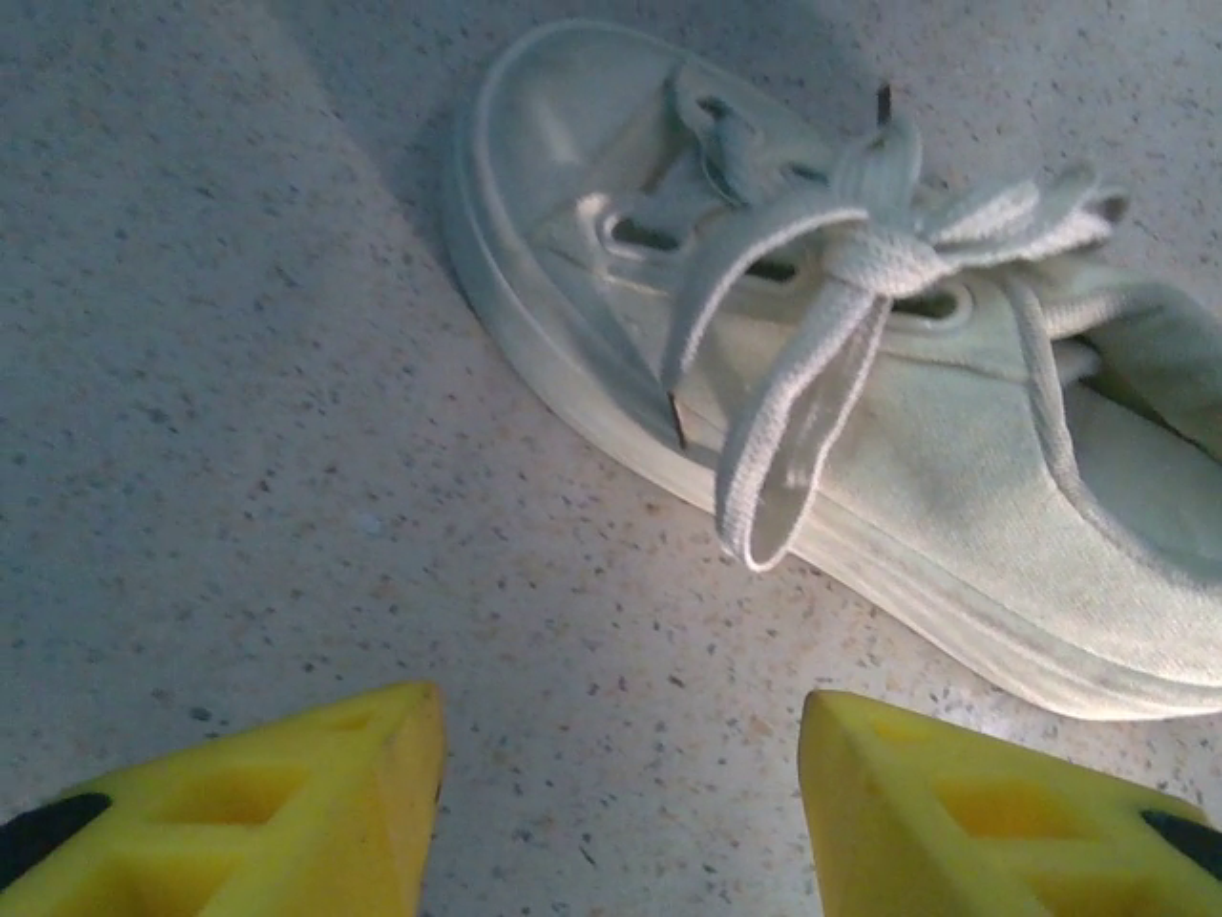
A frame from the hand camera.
### Would the knot sit on the left once the photo is rotated through 180 degrees?
yes

### For someone standing behind the camera and looking the same way, is the white sneaker to their right or left?
right

### Where should a highlight box go to cover the knot, left or right?
right

### If x were measured leftward from the right edge, which of the white sneaker and the image centre would have the higher x, the centre or the object?
the centre

